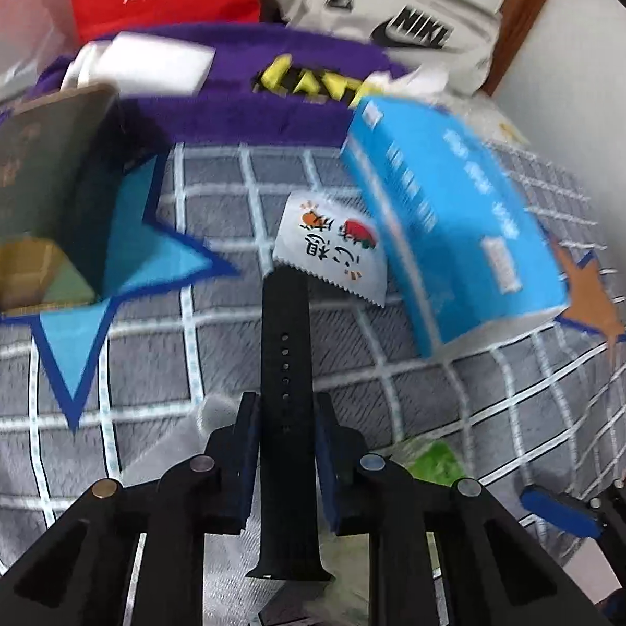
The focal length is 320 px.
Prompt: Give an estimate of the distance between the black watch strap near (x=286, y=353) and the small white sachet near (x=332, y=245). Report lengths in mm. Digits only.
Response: 68

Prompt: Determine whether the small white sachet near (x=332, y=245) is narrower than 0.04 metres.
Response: No.

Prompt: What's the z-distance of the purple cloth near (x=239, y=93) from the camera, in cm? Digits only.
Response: 16.1

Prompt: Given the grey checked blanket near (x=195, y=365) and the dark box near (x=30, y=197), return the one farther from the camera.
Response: grey checked blanket

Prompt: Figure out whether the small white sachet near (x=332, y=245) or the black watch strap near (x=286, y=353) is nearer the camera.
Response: black watch strap

